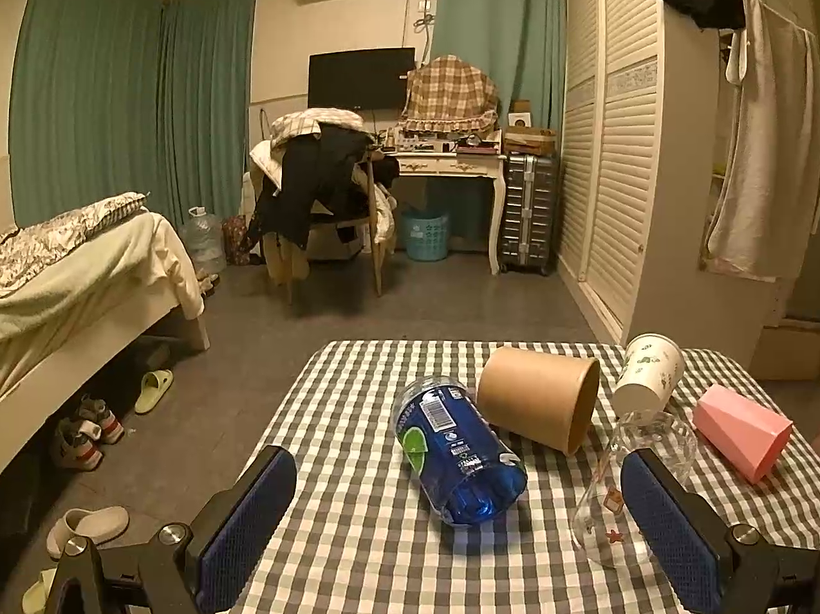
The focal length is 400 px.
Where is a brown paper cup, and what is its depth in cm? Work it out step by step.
Pixel: (535, 395)
Edges: (526, 437), (546, 352)
Size in pixels = √((546 − 526)² + (437 − 352)²) = 87 px
Physical size ≈ 7.1 cm
Distance = focal length × physical size / size in pixels = 400 × 7.1 / 87 = 32.6 cm
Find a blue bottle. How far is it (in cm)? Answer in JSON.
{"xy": [470, 476], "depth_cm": 23.2}
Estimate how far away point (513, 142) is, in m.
2.016
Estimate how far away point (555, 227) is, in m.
2.484
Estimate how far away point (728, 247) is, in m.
1.035
